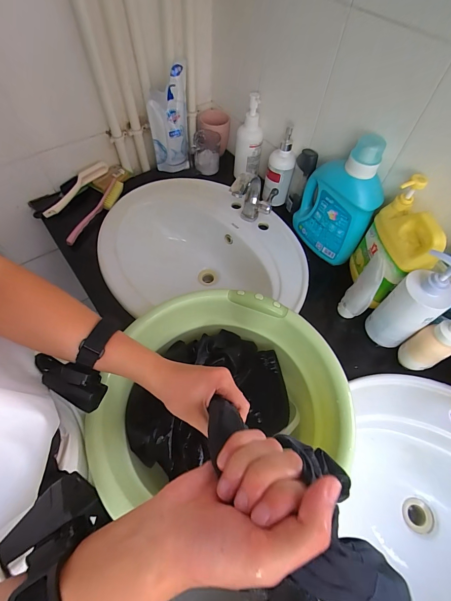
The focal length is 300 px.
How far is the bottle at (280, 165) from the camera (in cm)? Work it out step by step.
Edges: (291, 125), (271, 206)
Real size across the line of sight ≈ 21.2 cm
Size in the image = sqrt((291 - 271)^2 + (206 - 125)^2) = 83 px
Distance from the camera = focal length * real size / size in the image = 300 * 21.2 / 83 = 76.6 cm
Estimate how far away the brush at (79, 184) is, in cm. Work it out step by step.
Edges: (42, 215), (105, 162)
Real size across the line of sight ≈ 22.1 cm
Size in the image = sqrt((105 - 42)^2 + (215 - 162)^2) = 82 px
Distance from the camera = focal length * real size / size in the image = 300 * 22.1 / 82 = 80.9 cm
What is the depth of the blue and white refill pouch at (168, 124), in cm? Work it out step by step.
Edges: (175, 62), (179, 171)
Real size across the line of sight ≈ 29.1 cm
Size in the image = sqrt((179 - 175)^2 + (171 - 62)^2) = 109 px
Distance from the camera = focal length * real size / size in the image = 300 * 29.1 / 109 = 80.1 cm
